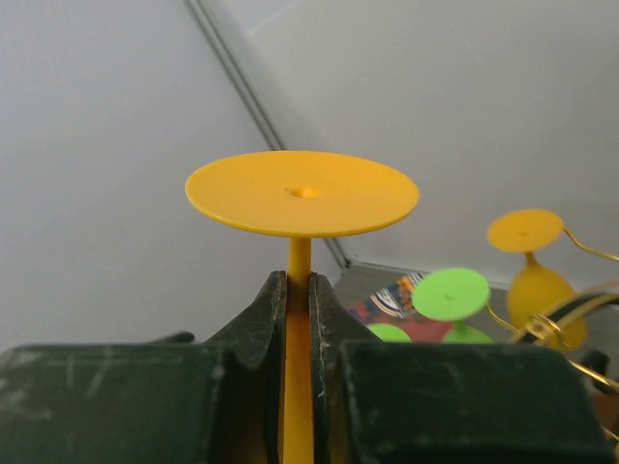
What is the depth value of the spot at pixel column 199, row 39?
Approximately 77.7 cm.
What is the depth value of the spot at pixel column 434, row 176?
Approximately 67.0 cm.
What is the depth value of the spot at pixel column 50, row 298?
Approximately 65.3 cm.
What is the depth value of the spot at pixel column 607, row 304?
Approximately 30.8 cm.
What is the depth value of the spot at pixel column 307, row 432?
Approximately 13.2 cm.
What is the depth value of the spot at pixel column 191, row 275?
Approximately 80.3 cm.
